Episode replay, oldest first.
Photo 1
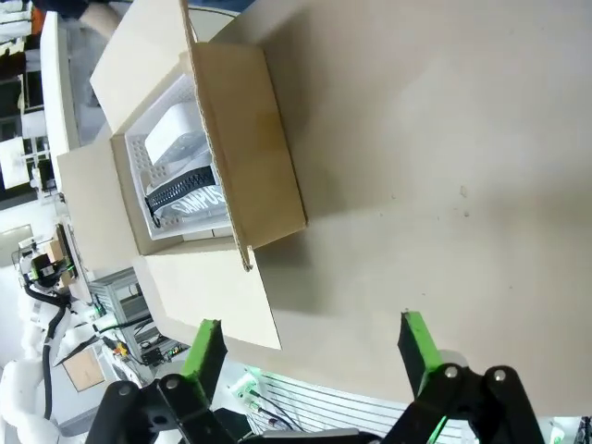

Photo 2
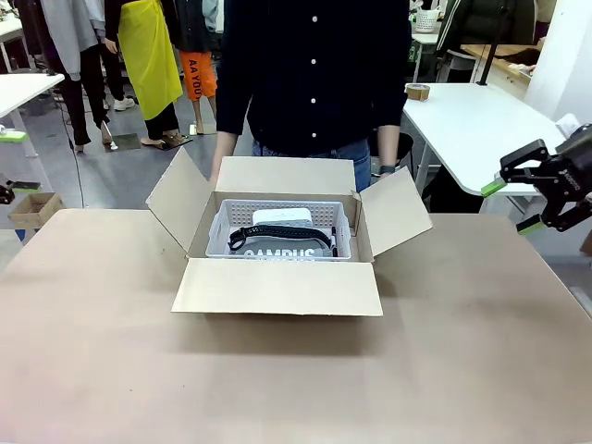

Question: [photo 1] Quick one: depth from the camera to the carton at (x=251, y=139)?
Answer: 376 mm

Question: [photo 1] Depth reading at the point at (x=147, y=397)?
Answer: 94 mm

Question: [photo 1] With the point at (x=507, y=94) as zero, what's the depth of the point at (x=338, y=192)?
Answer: 155 mm

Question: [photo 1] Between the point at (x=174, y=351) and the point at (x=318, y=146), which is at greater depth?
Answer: the point at (x=174, y=351)

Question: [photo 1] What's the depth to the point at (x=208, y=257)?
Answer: 437 mm

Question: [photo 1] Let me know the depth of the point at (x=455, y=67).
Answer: 261 mm

